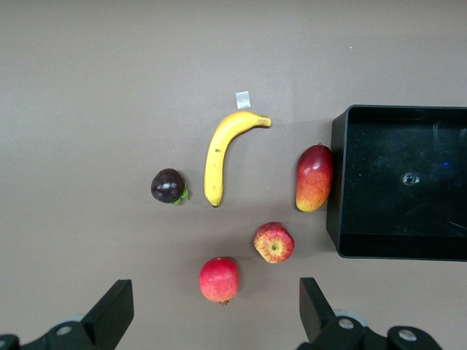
If one sentence says the box at 336,182 is not left of centre and another says the box at 336,182 is not right of centre, which sentence is wrong, the second or the first?
A) the first B) the second
=> B)
Which of the pomegranate or the banana sits with a smaller gap to the image's lower border?
A) the pomegranate B) the banana
=> A)
